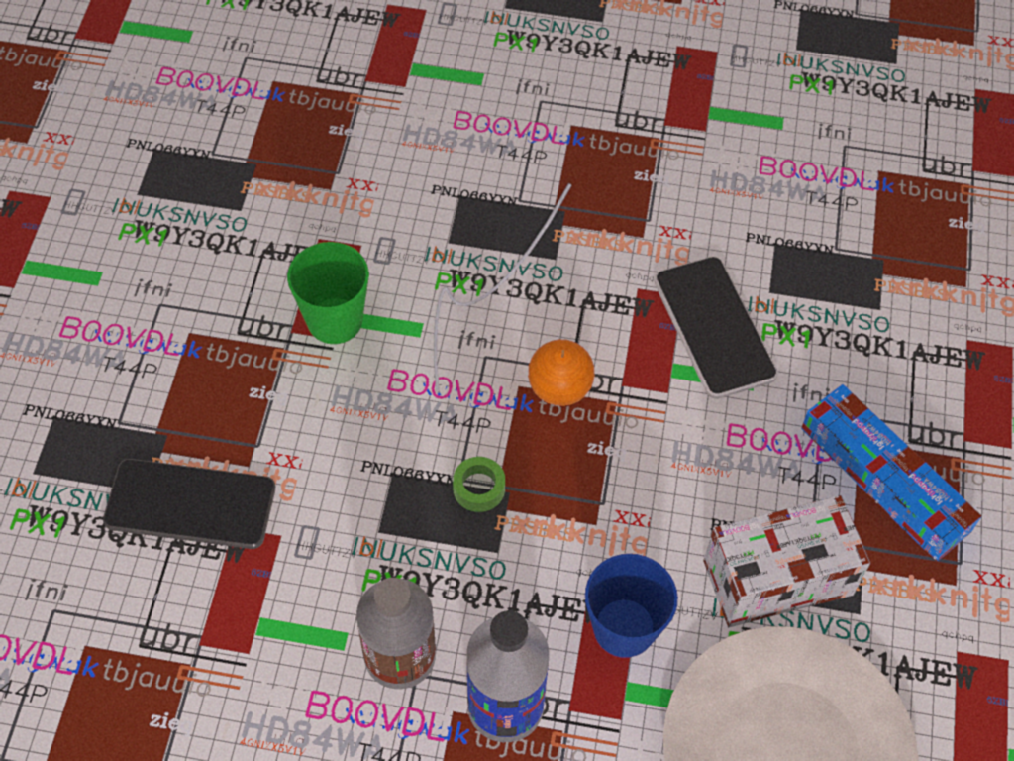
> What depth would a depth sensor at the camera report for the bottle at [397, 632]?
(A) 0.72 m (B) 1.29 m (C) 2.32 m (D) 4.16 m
B
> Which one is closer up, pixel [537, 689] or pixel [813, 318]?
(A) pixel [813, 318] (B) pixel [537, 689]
B
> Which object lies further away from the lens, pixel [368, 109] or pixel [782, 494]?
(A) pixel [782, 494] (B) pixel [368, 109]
B
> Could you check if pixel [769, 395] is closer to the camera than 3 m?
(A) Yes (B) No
A
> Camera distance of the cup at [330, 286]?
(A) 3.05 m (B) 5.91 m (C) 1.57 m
C
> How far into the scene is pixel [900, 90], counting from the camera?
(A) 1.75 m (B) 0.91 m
A
